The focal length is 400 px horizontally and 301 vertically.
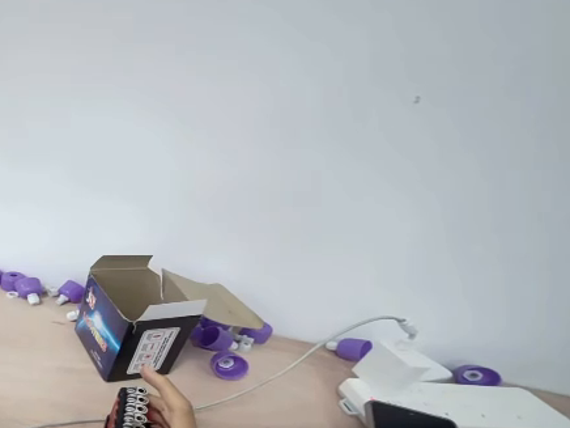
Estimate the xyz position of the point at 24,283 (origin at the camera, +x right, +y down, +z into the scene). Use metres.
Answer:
(-0.326, 0.105, 0.481)

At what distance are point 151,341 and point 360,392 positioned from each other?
0.841 feet

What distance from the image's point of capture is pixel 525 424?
0.559 m

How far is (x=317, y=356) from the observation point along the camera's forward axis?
58.9 centimetres

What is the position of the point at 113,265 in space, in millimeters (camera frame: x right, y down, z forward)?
(-169, 63, 434)

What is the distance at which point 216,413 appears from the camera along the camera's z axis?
1.325ft

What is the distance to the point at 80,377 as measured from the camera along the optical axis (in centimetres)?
36.7

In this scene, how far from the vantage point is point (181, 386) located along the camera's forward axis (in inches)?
17.10

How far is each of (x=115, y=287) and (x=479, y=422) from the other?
0.430 meters

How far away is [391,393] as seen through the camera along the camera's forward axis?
0.511 meters

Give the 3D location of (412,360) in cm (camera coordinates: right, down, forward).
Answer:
(13.1, 20.4, 50.9)

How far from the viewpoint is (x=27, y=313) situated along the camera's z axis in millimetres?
445

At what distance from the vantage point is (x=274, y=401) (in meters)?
0.460

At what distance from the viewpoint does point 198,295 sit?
0.484 metres
